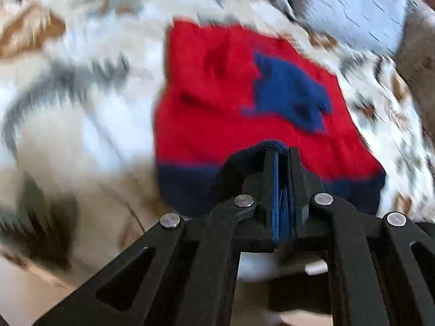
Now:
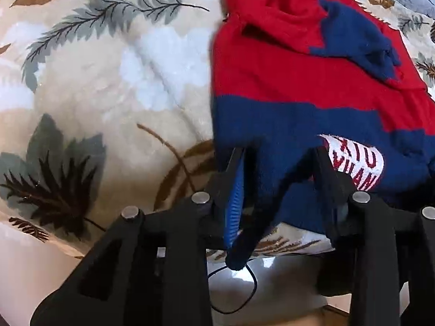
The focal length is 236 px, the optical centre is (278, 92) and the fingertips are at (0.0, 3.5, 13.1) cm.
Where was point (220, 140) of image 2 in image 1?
[162, 202]
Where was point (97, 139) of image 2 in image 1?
[70, 197]
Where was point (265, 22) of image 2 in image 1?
[200, 89]
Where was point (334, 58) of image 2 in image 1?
[265, 116]
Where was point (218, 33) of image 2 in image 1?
[159, 101]
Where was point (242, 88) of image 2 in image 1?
[178, 156]
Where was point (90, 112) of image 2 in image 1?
[62, 174]
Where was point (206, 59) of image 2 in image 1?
[149, 128]
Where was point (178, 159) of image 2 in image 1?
[133, 215]
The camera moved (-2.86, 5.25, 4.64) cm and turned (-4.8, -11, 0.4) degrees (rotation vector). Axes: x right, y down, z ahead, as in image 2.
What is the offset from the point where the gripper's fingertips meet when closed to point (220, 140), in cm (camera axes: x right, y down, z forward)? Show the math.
Match in image 1: (162, 202)
Lens distortion: too large to triangulate
Depth ≈ 17.4 cm
Right of the camera ≈ -4.4 cm
Down from the camera ≈ 3.7 cm
Offset = (right, down, depth) - fingertips = (-4.4, 3.7, 17.4) - (0.0, 3.5, 13.1) = (-4.4, 0.2, 4.3) cm
If I closed now, would that point be between the fingertips? no
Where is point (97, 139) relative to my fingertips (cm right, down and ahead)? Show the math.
Match in image 1: (70, 197)
Lens distortion: too large to triangulate
Depth ≈ 14.0 cm
Right of the camera ≈ -13.9 cm
Down from the camera ≈ 3.6 cm
Offset = (right, down, depth) - fingertips = (-13.9, 3.6, 14.0) - (0.0, 3.5, 13.1) = (-13.9, 0.1, 0.9) cm
If I closed now, would that point be between the fingertips? no
